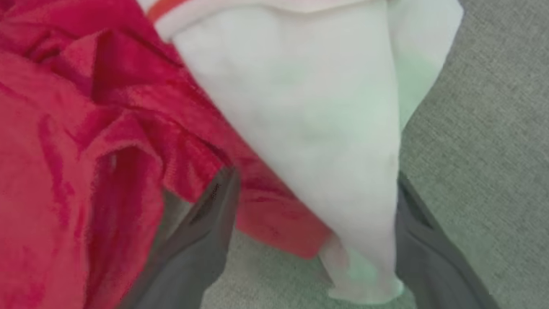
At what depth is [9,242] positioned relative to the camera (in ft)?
0.43

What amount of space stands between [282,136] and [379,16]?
0.04 m

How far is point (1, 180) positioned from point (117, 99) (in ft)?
0.16

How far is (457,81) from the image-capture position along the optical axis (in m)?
0.14

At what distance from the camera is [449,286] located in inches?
2.58

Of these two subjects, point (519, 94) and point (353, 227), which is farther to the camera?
point (519, 94)

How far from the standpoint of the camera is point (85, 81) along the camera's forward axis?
0.382 ft

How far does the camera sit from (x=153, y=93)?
4.71 inches

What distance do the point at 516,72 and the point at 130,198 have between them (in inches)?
6.30

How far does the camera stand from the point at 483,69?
140 millimetres

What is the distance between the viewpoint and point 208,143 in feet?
0.41

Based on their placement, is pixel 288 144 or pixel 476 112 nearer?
pixel 288 144

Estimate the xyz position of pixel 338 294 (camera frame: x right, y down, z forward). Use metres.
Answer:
(0.024, 0.052, 0.138)

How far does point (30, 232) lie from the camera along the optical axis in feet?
0.43

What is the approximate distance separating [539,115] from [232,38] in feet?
0.45

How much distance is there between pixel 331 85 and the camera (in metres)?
0.08

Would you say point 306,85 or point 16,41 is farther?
point 16,41

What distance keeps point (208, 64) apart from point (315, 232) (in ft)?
0.25

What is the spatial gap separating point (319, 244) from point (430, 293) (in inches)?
2.57

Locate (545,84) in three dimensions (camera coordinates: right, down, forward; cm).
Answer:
(11.7, -2.9, 14.1)

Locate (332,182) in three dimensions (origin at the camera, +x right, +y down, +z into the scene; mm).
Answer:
(15, 7, 90)
